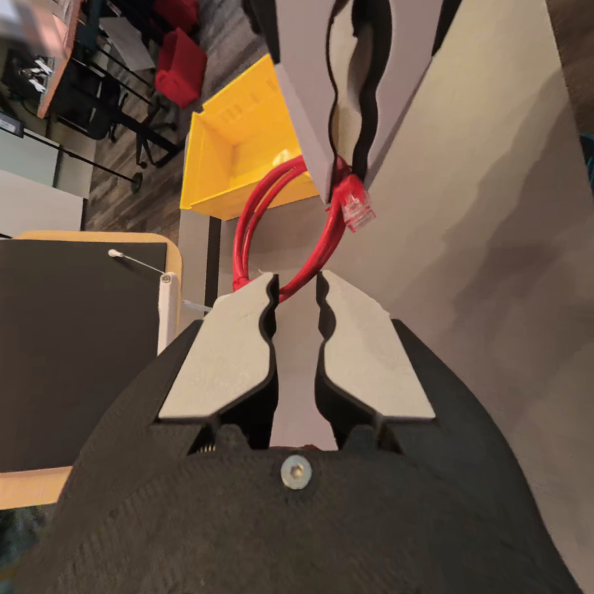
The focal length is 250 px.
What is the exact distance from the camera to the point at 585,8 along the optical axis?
786 millimetres

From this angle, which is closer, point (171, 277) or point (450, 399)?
point (450, 399)

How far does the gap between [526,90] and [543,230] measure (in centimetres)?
16.3

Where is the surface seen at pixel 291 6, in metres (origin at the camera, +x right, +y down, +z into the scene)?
(-0.002, -0.104, 0.091)

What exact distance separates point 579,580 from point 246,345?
1.198ft

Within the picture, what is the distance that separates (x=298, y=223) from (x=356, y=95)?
1.031ft

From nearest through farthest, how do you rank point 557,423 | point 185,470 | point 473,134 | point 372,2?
point 185,470 → point 372,2 → point 557,423 → point 473,134

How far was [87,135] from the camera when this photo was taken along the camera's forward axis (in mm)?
2303

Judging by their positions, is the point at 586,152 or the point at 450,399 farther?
the point at 586,152

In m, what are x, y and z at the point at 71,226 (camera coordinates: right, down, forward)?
(-3.325, -1.028, 3.776)

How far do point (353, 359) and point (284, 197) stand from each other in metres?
0.422

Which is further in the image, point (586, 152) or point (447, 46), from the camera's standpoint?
point (586, 152)

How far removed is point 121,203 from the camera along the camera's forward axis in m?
3.122

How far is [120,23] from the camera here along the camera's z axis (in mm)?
2405

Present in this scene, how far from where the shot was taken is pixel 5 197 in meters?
3.243

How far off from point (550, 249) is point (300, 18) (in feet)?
0.992

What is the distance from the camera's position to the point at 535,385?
245mm

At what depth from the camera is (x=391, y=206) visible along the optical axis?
0.355 m

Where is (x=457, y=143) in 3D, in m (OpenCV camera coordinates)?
(0.201, -0.190, 0.314)

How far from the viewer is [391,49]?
0.101 m

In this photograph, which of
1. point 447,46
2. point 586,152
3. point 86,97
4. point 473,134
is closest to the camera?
point 473,134

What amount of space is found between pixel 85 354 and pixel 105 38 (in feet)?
14.223

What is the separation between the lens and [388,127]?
0.382 ft
